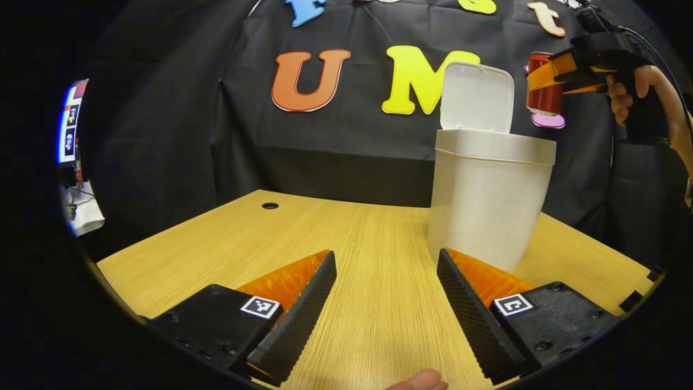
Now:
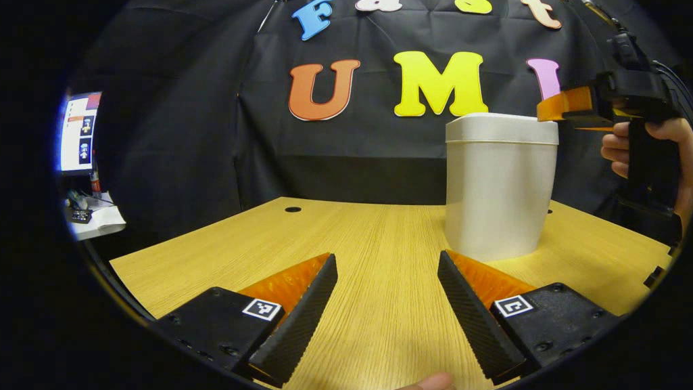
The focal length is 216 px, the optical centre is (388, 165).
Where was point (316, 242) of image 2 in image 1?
[298, 241]
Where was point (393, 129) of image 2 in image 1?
[379, 126]
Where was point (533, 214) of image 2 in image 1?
[522, 226]
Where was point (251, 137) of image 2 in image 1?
[232, 126]
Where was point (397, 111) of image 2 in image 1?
[385, 107]
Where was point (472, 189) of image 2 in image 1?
[462, 201]
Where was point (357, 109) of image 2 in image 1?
[343, 102]
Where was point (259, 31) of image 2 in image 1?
[249, 15]
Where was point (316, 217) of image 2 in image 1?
[296, 215]
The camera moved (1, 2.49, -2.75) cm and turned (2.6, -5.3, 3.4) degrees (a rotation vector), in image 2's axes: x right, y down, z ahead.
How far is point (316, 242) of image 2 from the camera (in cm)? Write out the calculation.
Same point in image 1: (298, 241)
Lens distortion: too large to triangulate
Depth ≈ 39.9 cm
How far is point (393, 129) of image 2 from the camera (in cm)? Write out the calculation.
Same point in image 1: (379, 126)
Lens distortion: small
With the camera's turn undone = (379, 126) rotated by (-2.6, 5.3, -3.4) degrees = (397, 136)
Parallax in y = 136 − 129 = 7 px, too small to triangulate
Depth ≈ 73.2 cm
